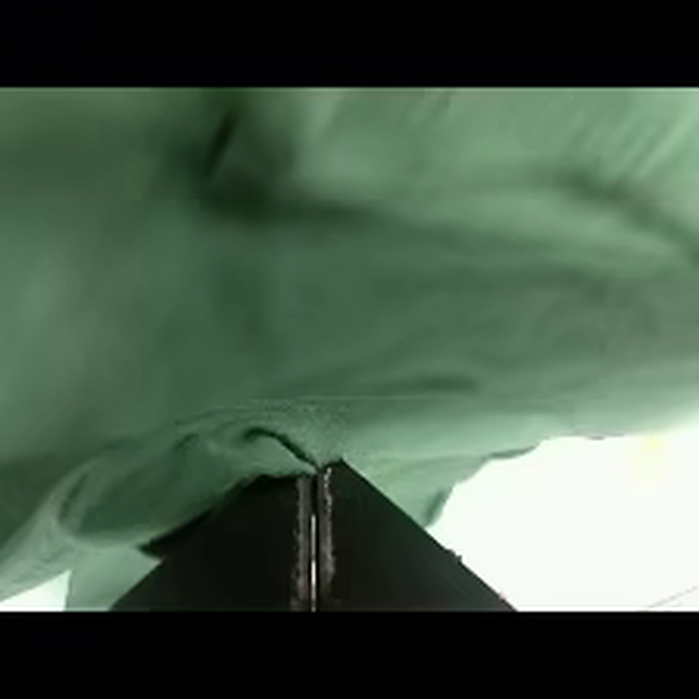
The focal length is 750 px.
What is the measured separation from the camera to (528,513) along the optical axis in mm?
430

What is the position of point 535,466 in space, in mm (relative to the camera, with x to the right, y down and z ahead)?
(113, 57, 406)

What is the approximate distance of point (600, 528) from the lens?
0.513 meters

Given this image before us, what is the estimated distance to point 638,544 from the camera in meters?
0.578

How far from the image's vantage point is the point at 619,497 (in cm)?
50.6

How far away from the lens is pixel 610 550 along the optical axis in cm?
54.4

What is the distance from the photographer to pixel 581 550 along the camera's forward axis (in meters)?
0.508

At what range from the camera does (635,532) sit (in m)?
0.558

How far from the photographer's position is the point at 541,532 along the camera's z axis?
0.453 m

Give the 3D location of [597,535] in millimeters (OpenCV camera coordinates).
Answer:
(186, 119, 513)

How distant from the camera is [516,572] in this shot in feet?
1.501

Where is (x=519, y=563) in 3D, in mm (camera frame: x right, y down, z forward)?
(117, 122, 454)
